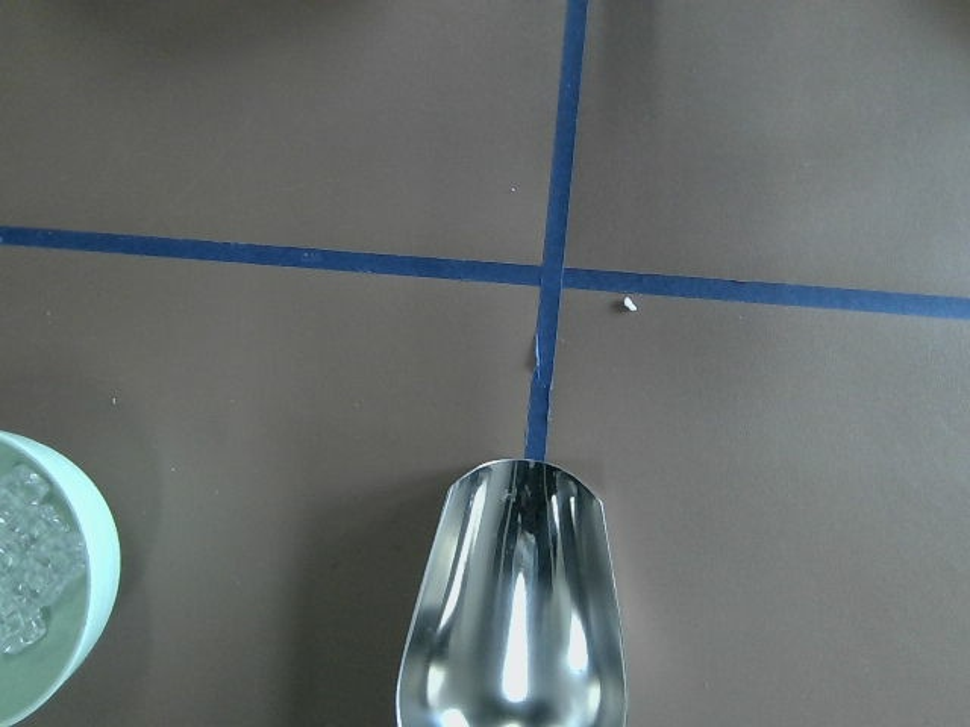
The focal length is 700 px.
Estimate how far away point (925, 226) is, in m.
0.326
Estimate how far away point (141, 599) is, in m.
0.353
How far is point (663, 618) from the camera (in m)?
0.332
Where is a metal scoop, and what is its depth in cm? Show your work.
Position in the image: (513, 644)
Edge pixels: (419, 593), (614, 593)
Apparent span = 614 - 419 = 195 px
Real span: about 8.9 cm
Distance from the camera = focal length * real span / apparent span = 700 * 8.9 / 195 = 31.9 cm
